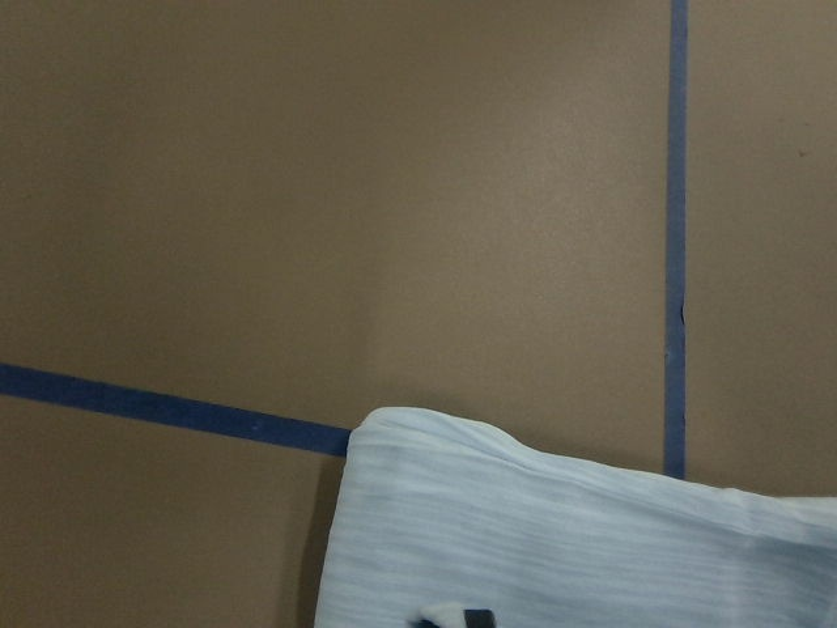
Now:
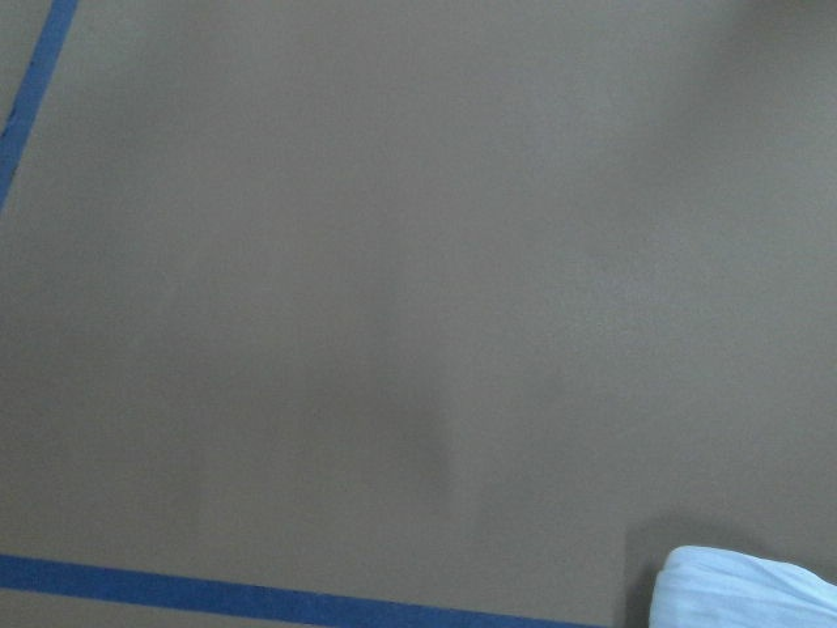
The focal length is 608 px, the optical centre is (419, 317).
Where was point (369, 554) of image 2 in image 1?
[52, 325]
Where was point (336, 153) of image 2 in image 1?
out of view
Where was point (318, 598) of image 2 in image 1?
out of view
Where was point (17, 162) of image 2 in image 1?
out of view
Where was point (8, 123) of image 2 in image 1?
out of view
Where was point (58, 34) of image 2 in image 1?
out of view
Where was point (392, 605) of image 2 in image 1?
[68, 374]
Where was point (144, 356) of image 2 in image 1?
out of view
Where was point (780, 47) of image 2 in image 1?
out of view
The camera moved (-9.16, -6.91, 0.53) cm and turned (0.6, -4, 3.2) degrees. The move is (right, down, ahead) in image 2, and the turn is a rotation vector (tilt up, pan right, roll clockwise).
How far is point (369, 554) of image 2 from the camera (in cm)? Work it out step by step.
In image 1: (52, 325)
Lens distortion: small
With the camera's turn undone = (52, 325) rotated by (-0.6, 4, -3.2) degrees = (109, 349)
Disparity in x = 109 − 369 = -260 px
Pixels from centre = 109 − 419 = -310 px
Depth = (focal length × move right − pixels from centre × move ahead) / disparity = (608 × (-9.16) − (-310) × 0.53) / (-260) = (-5569.28 − (-164.3)) / (-260) = -5404.98 / (-260) = 20.8 cm
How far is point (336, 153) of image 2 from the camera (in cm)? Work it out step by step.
In image 1: out of view, so can't triangulate
Depth ≈ 25.2 cm
